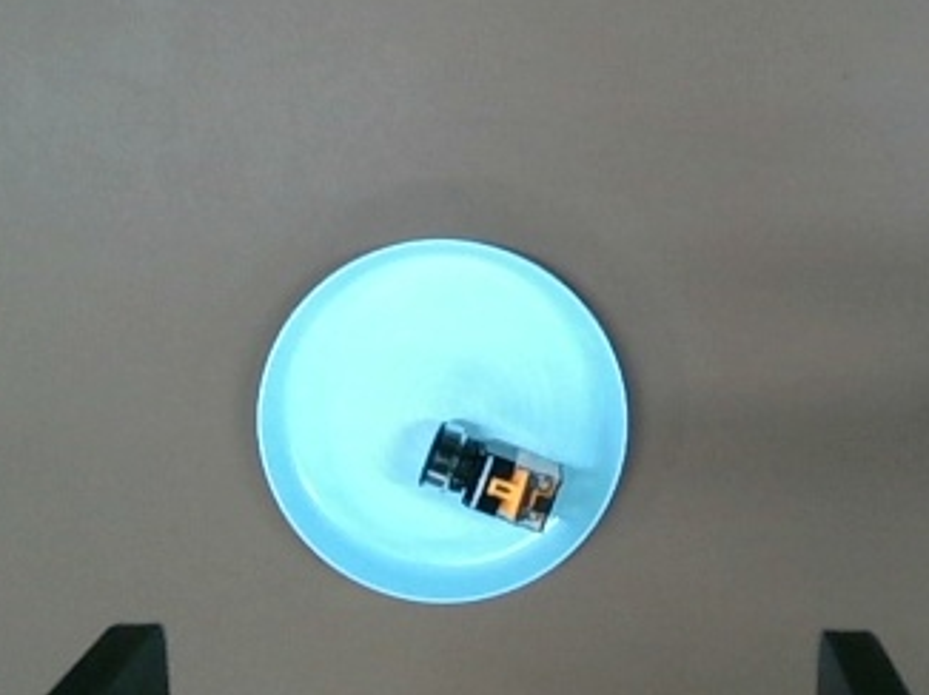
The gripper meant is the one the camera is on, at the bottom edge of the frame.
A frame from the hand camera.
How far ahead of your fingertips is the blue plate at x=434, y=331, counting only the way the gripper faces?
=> ~40.5 cm
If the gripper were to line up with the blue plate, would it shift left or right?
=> left
